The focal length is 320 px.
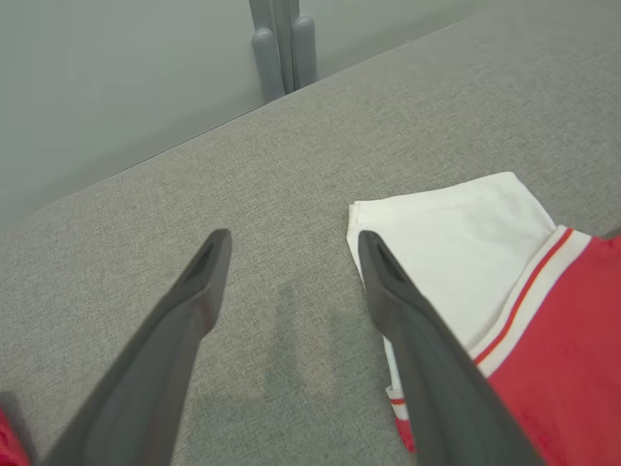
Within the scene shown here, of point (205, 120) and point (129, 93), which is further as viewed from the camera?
point (205, 120)

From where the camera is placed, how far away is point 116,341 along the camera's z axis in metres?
0.200

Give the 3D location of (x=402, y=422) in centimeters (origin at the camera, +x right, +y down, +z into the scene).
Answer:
(4.9, 10.2, 17.5)

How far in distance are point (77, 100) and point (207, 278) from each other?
524 millimetres

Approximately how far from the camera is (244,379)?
0.191 metres

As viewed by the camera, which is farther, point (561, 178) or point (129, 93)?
point (129, 93)

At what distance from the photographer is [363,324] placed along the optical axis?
20.3 centimetres

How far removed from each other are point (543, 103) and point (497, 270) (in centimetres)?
16.2

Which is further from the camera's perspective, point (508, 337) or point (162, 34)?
point (162, 34)

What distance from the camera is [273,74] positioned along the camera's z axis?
0.559 meters

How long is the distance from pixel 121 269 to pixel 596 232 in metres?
0.333

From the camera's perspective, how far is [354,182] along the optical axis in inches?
9.54

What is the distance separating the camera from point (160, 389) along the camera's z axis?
0.194 feet

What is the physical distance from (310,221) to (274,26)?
430 millimetres

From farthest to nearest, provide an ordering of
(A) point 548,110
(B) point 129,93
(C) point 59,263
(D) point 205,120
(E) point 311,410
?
1. (D) point 205,120
2. (B) point 129,93
3. (A) point 548,110
4. (C) point 59,263
5. (E) point 311,410

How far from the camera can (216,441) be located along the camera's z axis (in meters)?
0.180

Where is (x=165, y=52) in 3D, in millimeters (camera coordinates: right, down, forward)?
(-217, -273, 446)

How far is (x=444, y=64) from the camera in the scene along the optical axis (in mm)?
299

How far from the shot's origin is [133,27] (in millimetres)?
393

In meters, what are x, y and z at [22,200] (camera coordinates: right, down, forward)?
(-0.535, -0.059, 0.531)

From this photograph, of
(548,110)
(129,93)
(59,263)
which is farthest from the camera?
(129,93)

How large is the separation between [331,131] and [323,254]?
113 mm

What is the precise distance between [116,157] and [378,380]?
1.937 feet
